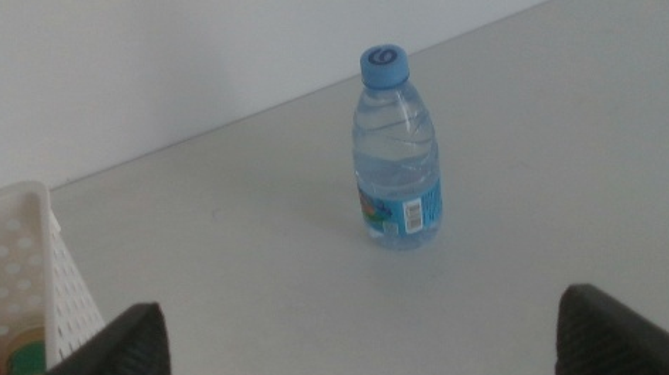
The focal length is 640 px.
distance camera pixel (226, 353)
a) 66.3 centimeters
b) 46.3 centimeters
b

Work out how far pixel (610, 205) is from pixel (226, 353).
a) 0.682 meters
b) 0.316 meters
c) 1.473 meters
b

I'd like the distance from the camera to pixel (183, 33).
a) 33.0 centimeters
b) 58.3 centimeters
b

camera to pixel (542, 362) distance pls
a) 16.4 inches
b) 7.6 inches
a

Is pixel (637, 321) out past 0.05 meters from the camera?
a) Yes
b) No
a

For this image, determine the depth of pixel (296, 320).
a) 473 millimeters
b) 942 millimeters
a

